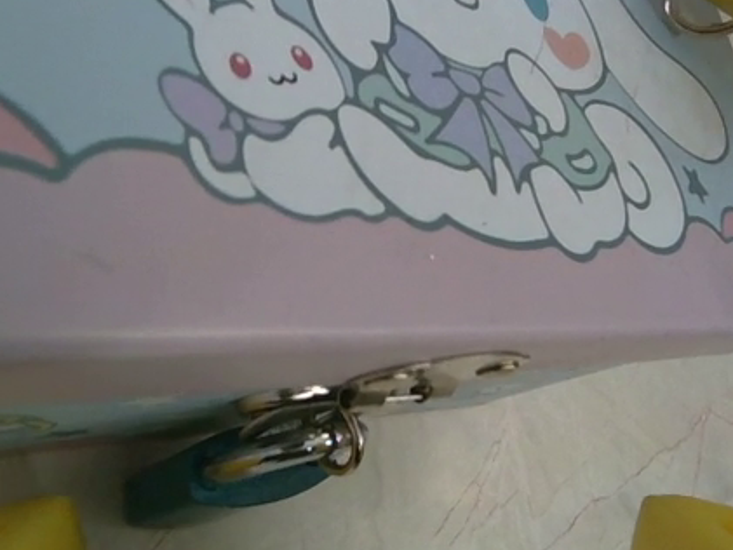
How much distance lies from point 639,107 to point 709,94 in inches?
1.09

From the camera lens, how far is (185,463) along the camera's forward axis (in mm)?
97

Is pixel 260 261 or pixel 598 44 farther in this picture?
pixel 598 44

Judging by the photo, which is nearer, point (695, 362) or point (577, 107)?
point (577, 107)

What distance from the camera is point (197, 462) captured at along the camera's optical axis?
0.095 metres

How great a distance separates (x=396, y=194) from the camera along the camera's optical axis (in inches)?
2.43

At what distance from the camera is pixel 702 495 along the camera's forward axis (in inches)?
8.38

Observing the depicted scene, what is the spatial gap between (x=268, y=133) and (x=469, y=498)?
0.121 m

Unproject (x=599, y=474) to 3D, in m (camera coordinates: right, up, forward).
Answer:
(0.063, -0.054, 0.186)

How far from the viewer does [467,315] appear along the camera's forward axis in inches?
2.47

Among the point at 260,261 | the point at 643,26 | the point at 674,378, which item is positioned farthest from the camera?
the point at 674,378

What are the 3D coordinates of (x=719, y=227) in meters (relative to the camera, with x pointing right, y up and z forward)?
(0.053, 0.007, 0.102)

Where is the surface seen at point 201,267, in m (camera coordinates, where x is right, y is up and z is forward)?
(-0.011, 0.001, 0.047)

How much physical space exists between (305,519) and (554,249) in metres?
0.079

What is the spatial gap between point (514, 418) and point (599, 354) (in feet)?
0.302

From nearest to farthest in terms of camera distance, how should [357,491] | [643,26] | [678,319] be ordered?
1. [678,319]
2. [643,26]
3. [357,491]

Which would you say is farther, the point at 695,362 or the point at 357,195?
the point at 695,362

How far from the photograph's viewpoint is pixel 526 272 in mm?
70

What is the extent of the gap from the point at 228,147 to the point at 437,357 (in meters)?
0.030

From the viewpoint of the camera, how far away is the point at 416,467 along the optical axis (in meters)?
0.148

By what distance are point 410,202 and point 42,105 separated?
0.032m

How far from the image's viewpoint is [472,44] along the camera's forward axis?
77mm

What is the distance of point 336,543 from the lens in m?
0.130
